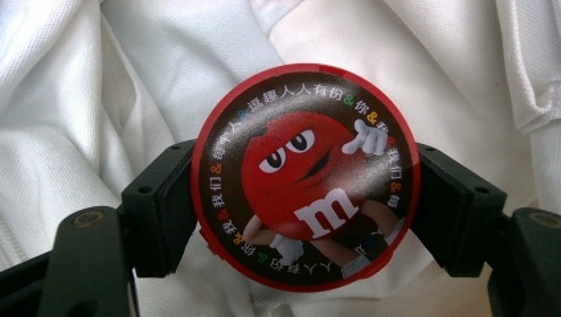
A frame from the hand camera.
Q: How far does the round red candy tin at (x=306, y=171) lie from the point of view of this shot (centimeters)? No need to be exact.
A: 8cm.
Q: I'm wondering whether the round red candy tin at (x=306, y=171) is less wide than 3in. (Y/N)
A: Y.
